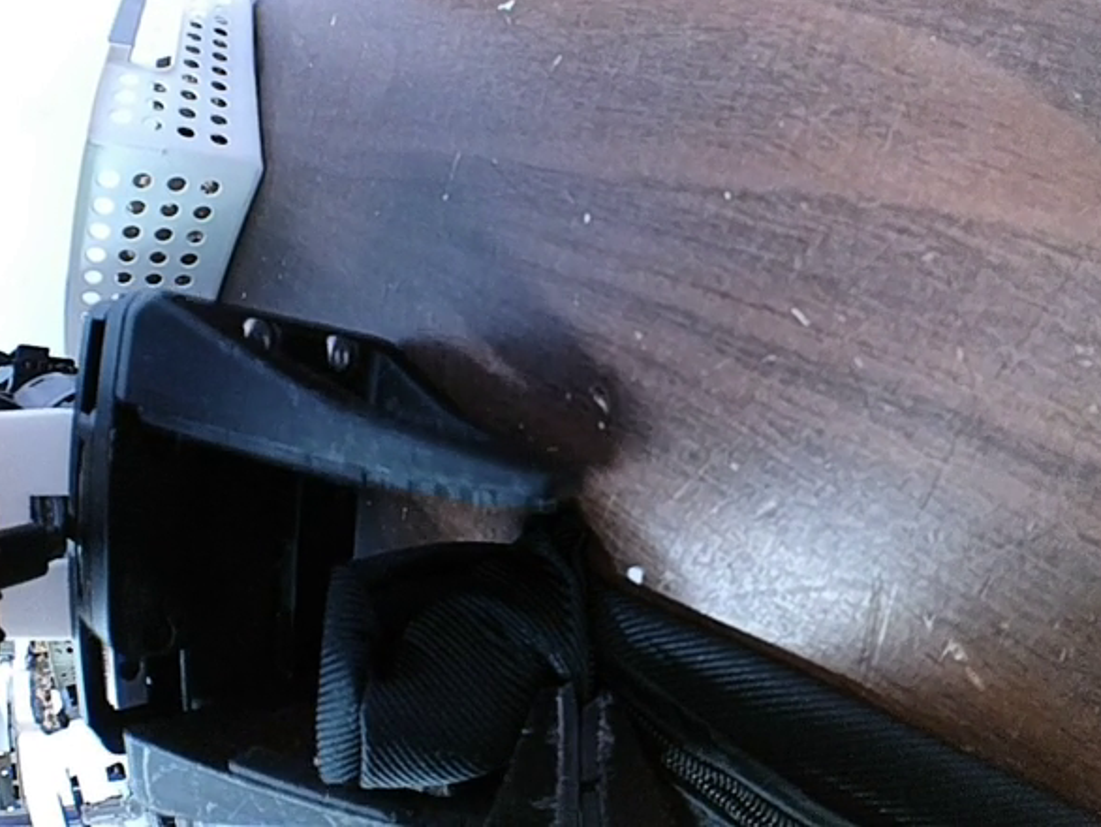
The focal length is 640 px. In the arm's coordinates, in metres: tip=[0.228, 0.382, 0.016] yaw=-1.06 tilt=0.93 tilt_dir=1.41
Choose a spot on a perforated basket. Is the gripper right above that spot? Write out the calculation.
Perforated basket: at (168, 132)
Where the gripper would land: (581, 713)
Gap right in the picture ≈ -0.188 m
Gap up in the picture ≈ 0.170 m
Picture right, in the arm's axes = (cos(yaw), sin(yaw)) = (cos(-1.06), sin(-1.06)) = (0.489, -0.872)
Picture up, in the arm's axes = (-sin(yaw), cos(yaw)) = (0.872, 0.489)
Move = gap right × picture right + gap up × picture up = -0.188 × (0.489, -0.872) + 0.170 × (0.872, 0.489) = (0.056, 0.247) m
Goal = tip + move = (0.228, 0.382) + (0.056, 0.247) = (0.284, 0.629) m
Length of the move = √(0.056² + 0.247²) = 0.253 m
Lined up (within 0.02 m)? 0.253 ≥ 0.02, so no
